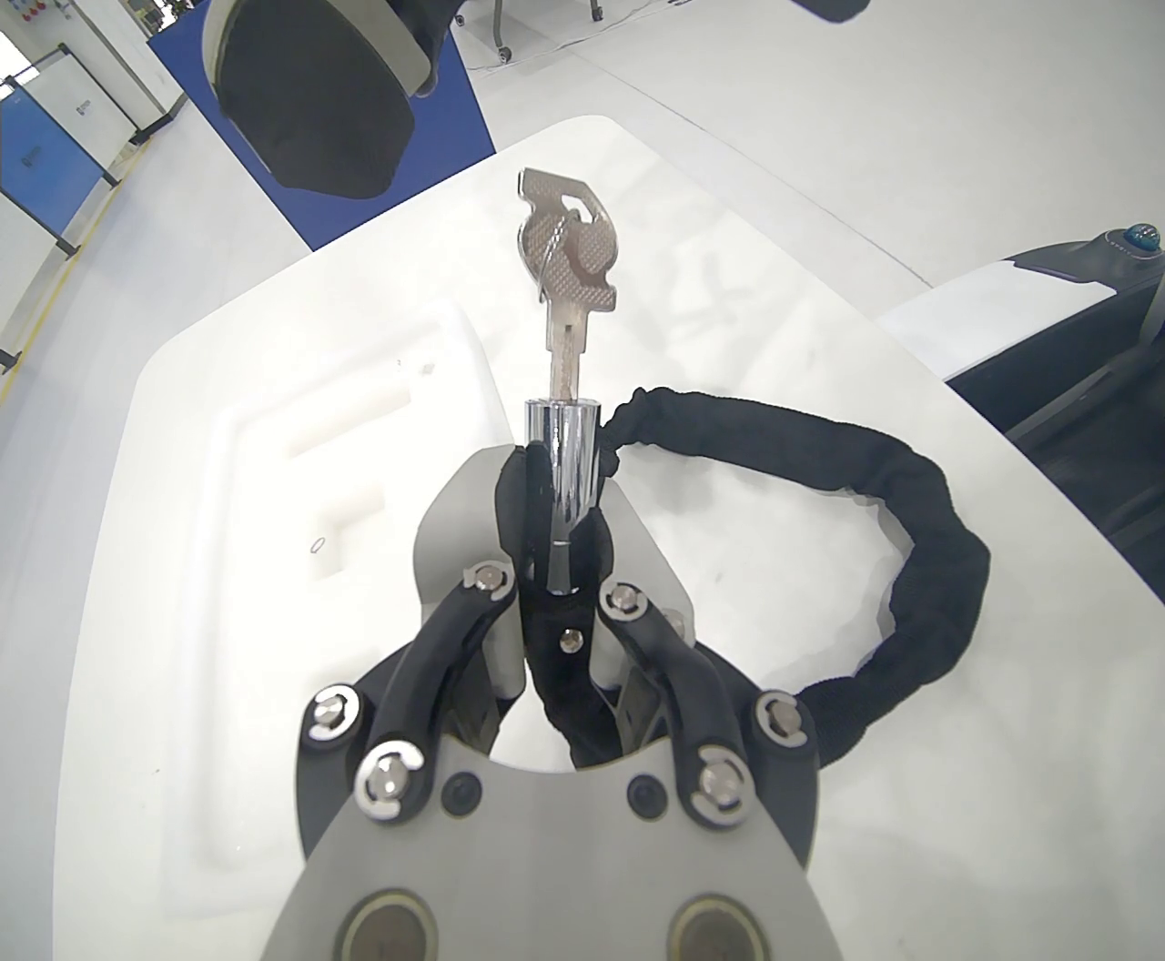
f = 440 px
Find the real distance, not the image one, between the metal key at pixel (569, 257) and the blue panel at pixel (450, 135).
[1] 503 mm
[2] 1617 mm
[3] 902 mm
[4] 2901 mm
[3]
